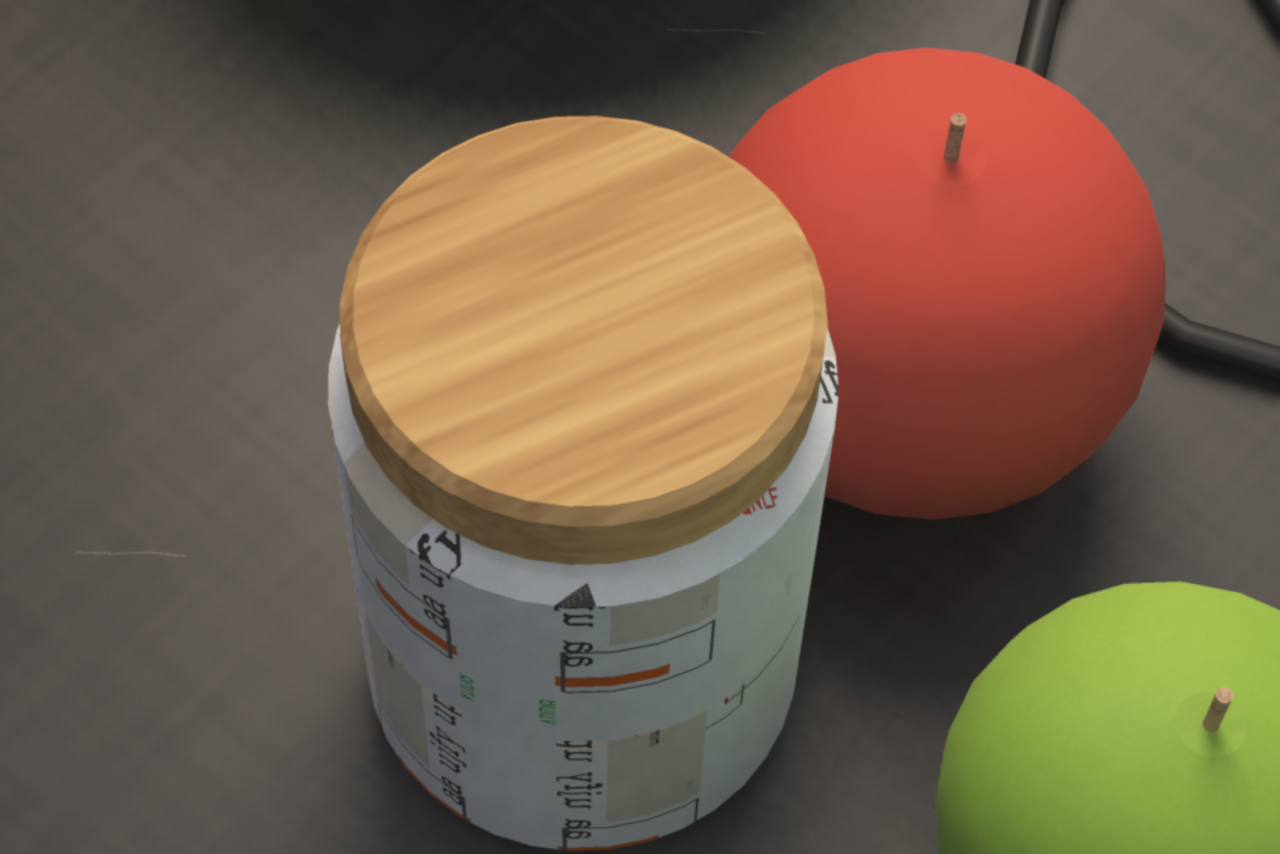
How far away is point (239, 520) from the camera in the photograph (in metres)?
0.506

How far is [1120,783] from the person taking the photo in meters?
0.413

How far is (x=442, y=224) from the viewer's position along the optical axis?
15.75 inches

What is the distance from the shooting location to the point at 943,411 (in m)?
0.456

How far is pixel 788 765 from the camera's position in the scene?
48.4 centimetres

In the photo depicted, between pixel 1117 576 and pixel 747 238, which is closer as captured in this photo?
pixel 747 238

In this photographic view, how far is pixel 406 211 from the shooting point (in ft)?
1.316

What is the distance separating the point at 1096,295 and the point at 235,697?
0.162 m

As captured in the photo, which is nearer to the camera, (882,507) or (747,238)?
(747,238)

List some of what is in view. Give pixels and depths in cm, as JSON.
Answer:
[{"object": "jar", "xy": [582, 474], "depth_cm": 38.0}]

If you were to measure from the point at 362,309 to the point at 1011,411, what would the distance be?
4.68 inches

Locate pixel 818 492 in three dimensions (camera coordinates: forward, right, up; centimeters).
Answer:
(41.1, 2.6, -1.0)

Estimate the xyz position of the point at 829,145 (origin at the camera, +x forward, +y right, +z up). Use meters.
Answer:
(0.463, 0.031, 0.046)

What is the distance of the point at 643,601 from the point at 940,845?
80 millimetres

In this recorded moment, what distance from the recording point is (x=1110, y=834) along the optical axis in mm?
412

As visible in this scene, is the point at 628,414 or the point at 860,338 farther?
the point at 860,338

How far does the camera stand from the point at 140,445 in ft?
1.686

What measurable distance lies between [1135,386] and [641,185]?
11.3cm
